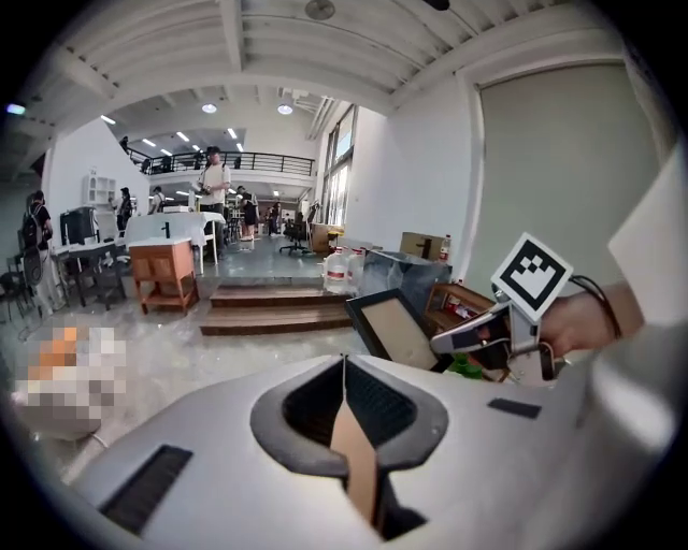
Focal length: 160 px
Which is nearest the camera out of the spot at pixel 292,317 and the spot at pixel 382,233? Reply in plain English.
Comparing how far the spot at pixel 292,317 and the spot at pixel 382,233 are from the camera, the nearer is the spot at pixel 292,317.
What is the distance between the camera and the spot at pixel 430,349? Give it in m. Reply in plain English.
The z-distance from the camera to the spot at pixel 430,349 is 0.20 m.
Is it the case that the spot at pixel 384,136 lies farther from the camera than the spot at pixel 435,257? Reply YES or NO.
YES
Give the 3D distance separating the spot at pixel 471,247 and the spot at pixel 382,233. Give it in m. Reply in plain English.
A straight line from the spot at pixel 471,247 to the spot at pixel 382,233 would be 1.18 m long.
